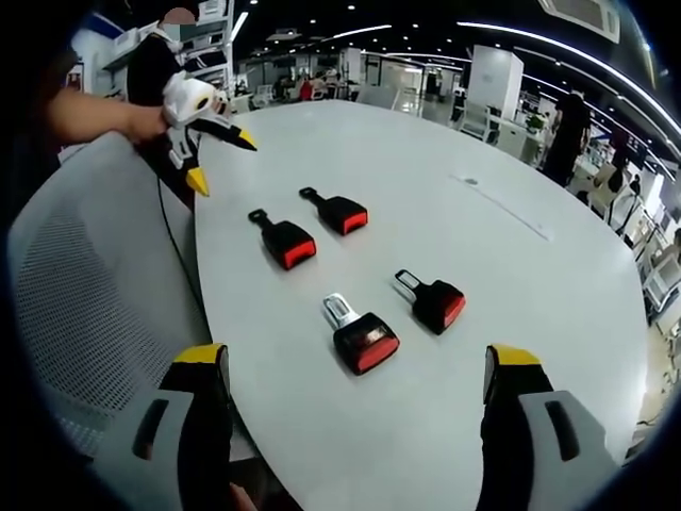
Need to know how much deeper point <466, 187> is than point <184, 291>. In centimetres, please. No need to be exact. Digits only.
26
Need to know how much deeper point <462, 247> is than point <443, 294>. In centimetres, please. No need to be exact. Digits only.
11
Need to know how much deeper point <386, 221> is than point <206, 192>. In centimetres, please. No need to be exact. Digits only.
9
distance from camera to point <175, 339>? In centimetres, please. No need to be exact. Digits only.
20
